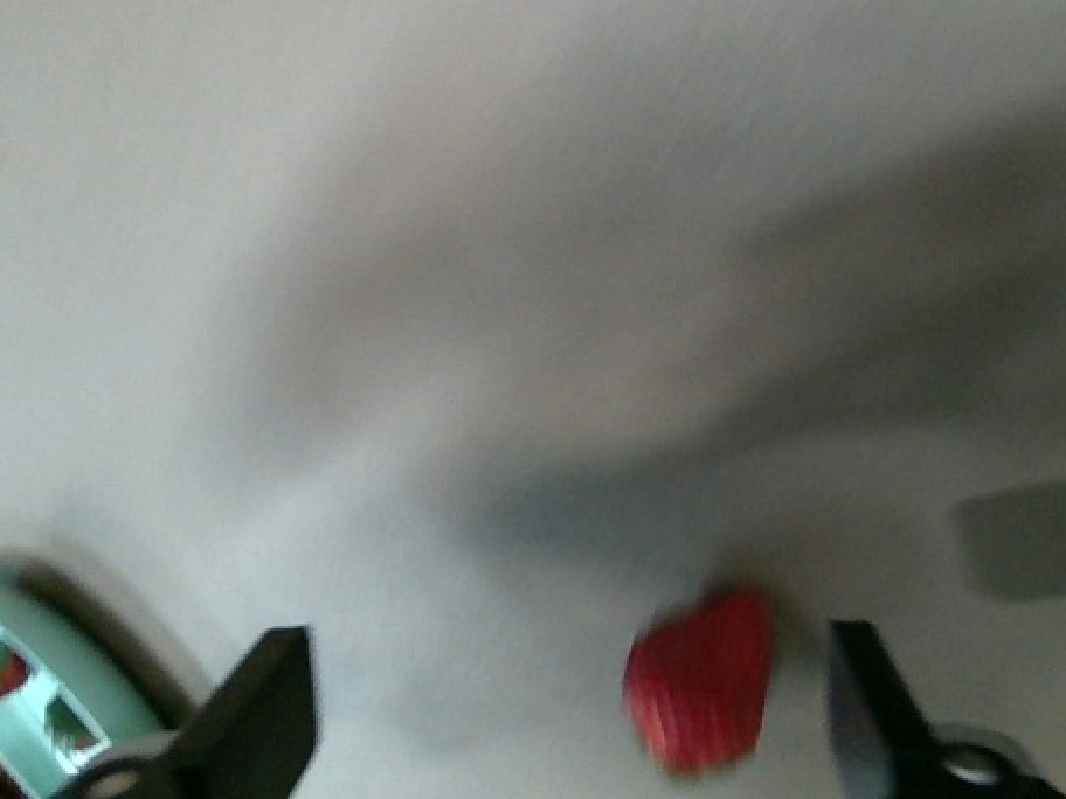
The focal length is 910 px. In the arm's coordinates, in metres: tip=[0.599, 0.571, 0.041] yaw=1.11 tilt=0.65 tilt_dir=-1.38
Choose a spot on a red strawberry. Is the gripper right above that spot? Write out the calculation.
Red strawberry: at (702, 667)
Going straight down, the gripper lands at: (668, 526)
Offset right in the picture ≈ 0.019 m
Offset up in the picture ≈ -0.011 m
Picture right, in the arm's axes = (cos(yaw), sin(yaw)) = (cos(1.11), sin(1.11)) = (0.445, 0.896)
Picture up, in the arm's axes = (-sin(yaw), cos(yaw)) = (-0.896, 0.445)
Move = offset right * picture right + offset up * picture up = 0.019 * (0.445, 0.896) + (-0.011) * (-0.896, 0.445) = (0.018, 0.012) m
Target = tip + move = (0.599, 0.571) + (0.018, 0.012) = (0.617, 0.583) m
Length of the move = sqrt(0.018^2 + 0.012^2) = 0.022 m
Lined up (within 0.02 m)? 0.022 >= 0.02, so no
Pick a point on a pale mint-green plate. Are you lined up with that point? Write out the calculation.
Pale mint-green plate: at (115, 718)
Going straight down, the gripper lands at: (668, 526)
Offset right in the picture ≈ -0.244 m
Offset up in the picture ≈ -0.194 m
Picture right, in the arm's axes = (cos(yaw), sin(yaw)) = (cos(1.11), sin(1.11)) = (0.445, 0.896)
Picture up, in the arm's axes = (-sin(yaw), cos(yaw)) = (-0.896, 0.445)
Move = offset right * picture right + offset up * picture up = -0.244 * (0.445, 0.896) + (-0.194) * (-0.896, 0.445) = (0.065, -0.305) m
Target = tip + move = (0.599, 0.571) + (0.065, -0.305) = (0.664, 0.266) m
Length of the move = sqrt(0.065^2 + (-0.305)^2) = 0.312 m
Lined up (within 0.02 m)? 0.312 >= 0.02, so no
